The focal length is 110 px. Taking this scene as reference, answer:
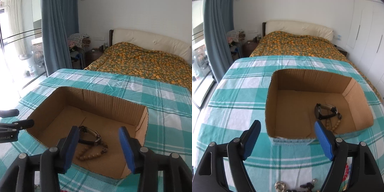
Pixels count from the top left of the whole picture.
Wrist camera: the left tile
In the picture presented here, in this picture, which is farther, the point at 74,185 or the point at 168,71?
the point at 168,71

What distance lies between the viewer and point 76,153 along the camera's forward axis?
25.9cm

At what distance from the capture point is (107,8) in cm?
175.2

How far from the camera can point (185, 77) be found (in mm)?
1215

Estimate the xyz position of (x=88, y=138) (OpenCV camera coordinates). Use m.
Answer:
(-0.022, 0.120, 0.293)

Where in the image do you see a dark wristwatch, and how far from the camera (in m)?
(90, 136), 0.297 m

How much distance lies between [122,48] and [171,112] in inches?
68.33

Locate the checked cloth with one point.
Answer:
(171, 118)

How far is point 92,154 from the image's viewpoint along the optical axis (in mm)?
254

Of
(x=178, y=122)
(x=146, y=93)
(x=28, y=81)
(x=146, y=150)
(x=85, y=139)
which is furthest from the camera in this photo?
(x=28, y=81)

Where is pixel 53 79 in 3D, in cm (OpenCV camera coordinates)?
(-26.1, -9.9, 62.3)

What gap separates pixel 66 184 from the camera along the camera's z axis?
0.628ft

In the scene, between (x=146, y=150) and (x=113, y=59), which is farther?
(x=113, y=59)

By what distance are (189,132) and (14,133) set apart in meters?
0.489

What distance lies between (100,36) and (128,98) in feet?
7.354

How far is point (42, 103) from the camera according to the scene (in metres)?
0.313

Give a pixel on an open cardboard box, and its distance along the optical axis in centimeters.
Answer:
(58,108), 37.4 centimeters

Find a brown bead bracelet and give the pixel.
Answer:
(90,153)

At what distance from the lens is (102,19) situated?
1.958m

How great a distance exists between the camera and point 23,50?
7.819ft

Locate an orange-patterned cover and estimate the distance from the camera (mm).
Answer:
[153, 62], 1594 mm

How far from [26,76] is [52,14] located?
6.487 ft
